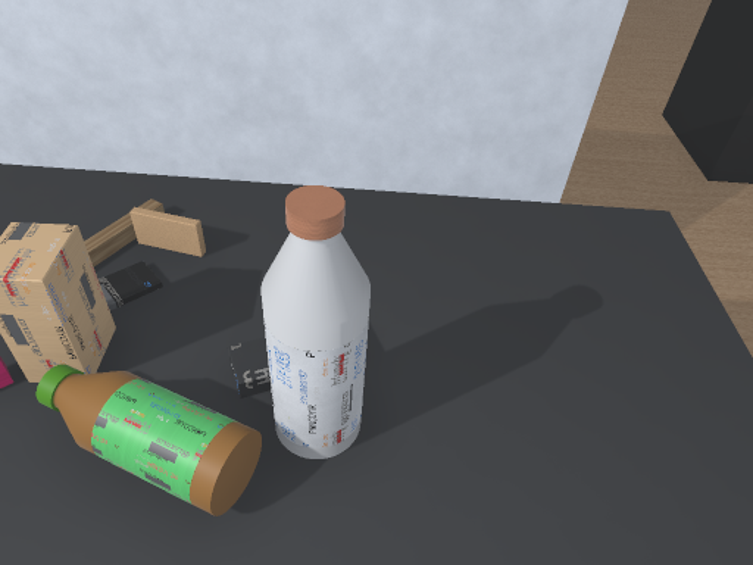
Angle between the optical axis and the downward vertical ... 47 deg
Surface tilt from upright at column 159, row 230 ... 0 deg
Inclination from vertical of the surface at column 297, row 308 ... 25 deg
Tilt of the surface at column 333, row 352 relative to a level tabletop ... 90 deg
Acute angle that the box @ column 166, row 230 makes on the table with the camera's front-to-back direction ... 80 deg
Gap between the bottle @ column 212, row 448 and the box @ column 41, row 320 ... 0.006 meters
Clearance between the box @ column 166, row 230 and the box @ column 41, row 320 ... 0.103 meters
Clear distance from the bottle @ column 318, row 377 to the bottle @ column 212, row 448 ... 0.016 meters
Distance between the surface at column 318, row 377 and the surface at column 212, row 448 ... 0.077 meters
